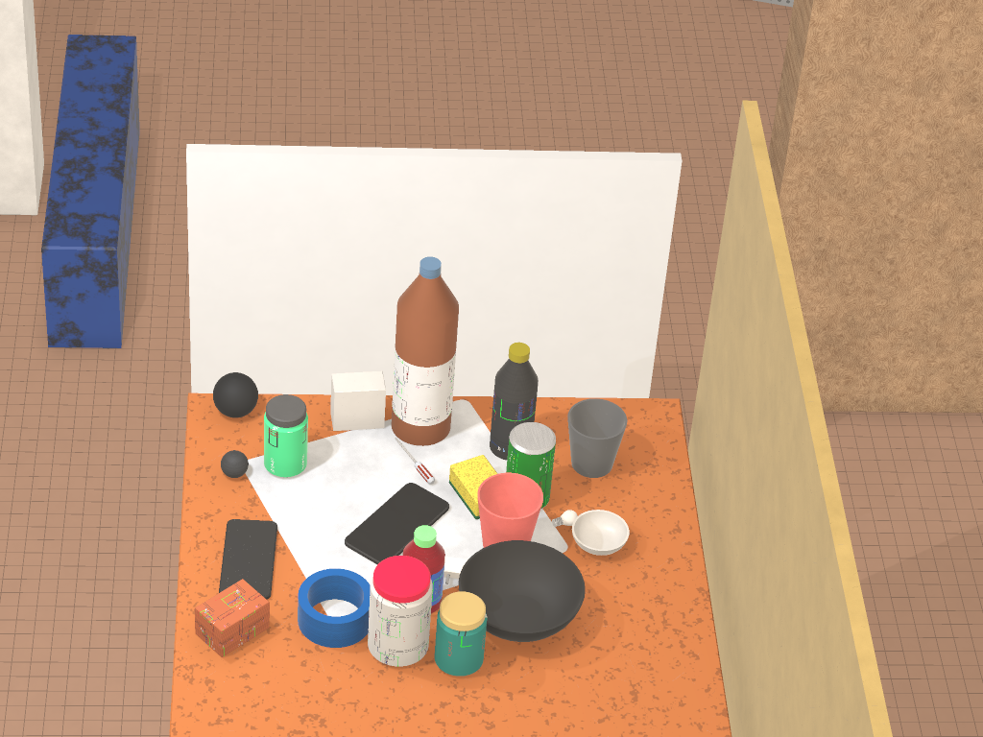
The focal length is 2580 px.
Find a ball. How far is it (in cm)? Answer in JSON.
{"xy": [235, 394], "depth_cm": 375.5}
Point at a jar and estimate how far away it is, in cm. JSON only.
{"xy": [399, 610], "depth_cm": 337.9}
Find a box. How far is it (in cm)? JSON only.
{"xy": [358, 400], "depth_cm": 375.8}
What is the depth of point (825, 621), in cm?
295.6
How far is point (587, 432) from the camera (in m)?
3.775
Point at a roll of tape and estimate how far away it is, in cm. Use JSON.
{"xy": [333, 626], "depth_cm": 344.8}
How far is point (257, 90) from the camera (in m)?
5.499
